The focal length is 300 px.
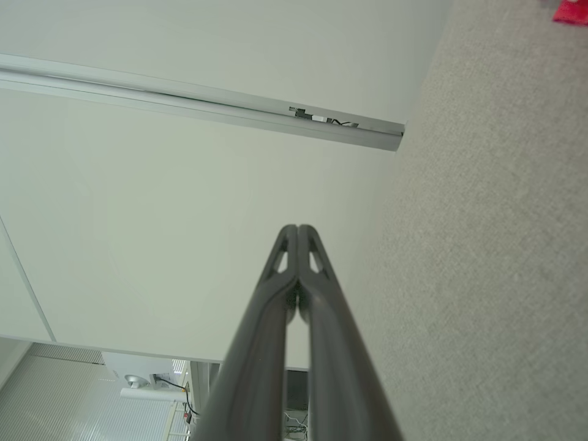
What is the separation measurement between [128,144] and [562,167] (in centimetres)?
78.6

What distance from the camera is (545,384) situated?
14.1 centimetres

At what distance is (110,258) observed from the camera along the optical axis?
91.8cm

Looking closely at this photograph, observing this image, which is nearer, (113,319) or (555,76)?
(555,76)

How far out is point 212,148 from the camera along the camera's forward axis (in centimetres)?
70.4

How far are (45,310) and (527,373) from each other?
1407 millimetres

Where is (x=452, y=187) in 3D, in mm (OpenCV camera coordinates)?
(128, -27, 239)

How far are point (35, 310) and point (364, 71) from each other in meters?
1.359

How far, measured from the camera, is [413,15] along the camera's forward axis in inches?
21.08

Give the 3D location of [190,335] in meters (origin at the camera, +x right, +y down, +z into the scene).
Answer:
(-0.387, 0.431, 1.129)

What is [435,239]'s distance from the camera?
0.828 ft

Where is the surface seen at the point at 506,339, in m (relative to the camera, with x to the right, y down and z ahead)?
(0.122, 0.069, 0.168)

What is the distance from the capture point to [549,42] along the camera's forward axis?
16.3 centimetres

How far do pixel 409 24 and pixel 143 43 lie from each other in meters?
0.514

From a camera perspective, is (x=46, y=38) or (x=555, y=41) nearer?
(x=555, y=41)

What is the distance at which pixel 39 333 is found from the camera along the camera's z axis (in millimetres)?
1173

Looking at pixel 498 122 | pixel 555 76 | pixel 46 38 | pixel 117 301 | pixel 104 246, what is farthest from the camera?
pixel 117 301

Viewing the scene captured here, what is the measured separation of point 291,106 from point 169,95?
0.860ft

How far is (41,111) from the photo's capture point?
66.6 cm

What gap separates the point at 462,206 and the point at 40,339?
1498mm

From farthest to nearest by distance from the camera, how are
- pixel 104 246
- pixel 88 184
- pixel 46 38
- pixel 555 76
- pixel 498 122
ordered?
1. pixel 104 246
2. pixel 88 184
3. pixel 46 38
4. pixel 498 122
5. pixel 555 76

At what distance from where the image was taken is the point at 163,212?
0.814 metres

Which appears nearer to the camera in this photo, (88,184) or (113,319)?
(88,184)
